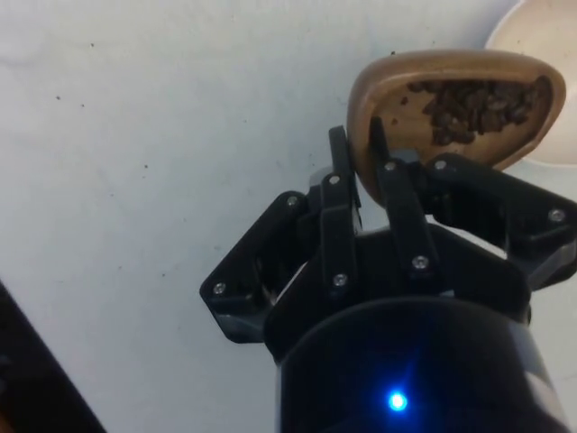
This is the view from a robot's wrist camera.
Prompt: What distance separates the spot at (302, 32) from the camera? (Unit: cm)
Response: That's 39.6 cm.

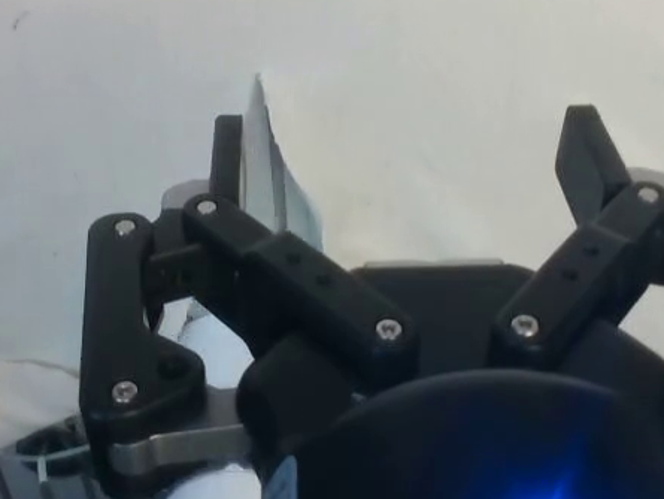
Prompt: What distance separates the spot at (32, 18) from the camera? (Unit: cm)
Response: That's 57.0 cm.

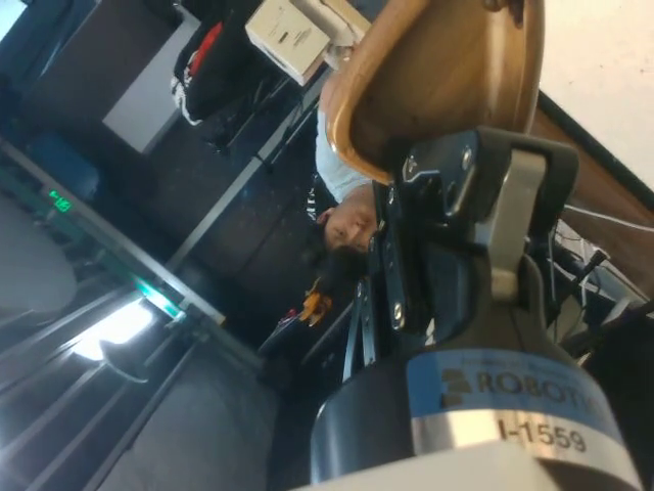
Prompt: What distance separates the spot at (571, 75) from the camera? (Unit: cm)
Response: That's 56.8 cm.

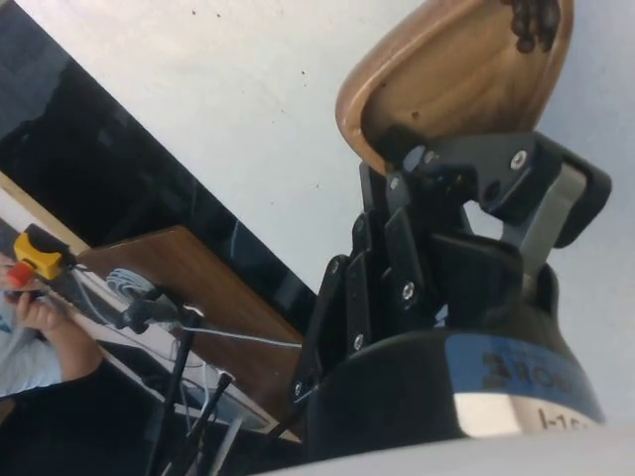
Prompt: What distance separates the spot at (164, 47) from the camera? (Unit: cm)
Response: That's 46.9 cm.

